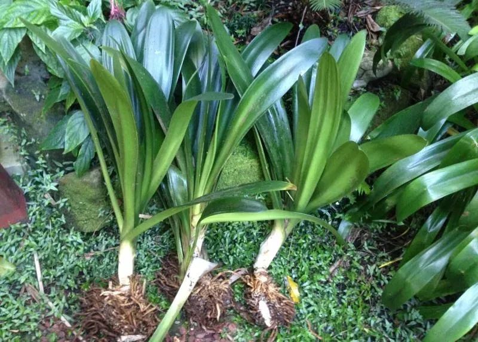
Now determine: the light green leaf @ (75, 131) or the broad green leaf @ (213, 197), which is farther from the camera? light green leaf
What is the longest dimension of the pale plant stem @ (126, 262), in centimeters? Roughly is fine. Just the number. 12
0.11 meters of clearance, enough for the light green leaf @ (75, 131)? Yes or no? yes
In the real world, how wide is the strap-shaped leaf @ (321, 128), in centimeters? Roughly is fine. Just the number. 7
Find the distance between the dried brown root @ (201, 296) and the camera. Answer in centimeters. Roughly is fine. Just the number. 144
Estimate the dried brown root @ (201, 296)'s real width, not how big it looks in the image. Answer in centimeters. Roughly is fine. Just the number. 14
